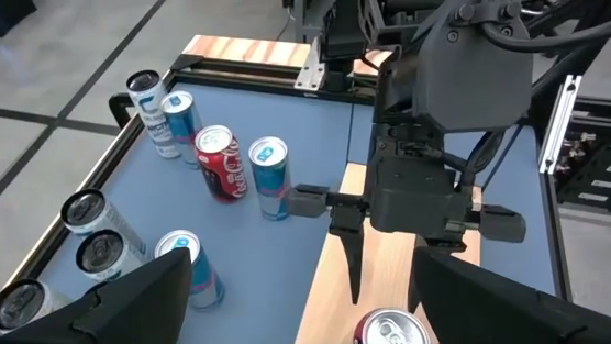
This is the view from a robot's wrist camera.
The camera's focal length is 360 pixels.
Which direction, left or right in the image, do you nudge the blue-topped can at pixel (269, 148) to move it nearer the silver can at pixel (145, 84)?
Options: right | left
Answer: left
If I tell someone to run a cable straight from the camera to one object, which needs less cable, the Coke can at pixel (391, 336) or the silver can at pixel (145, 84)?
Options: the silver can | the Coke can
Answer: the Coke can
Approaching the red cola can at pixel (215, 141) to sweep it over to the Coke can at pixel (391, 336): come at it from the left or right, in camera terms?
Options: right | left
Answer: left
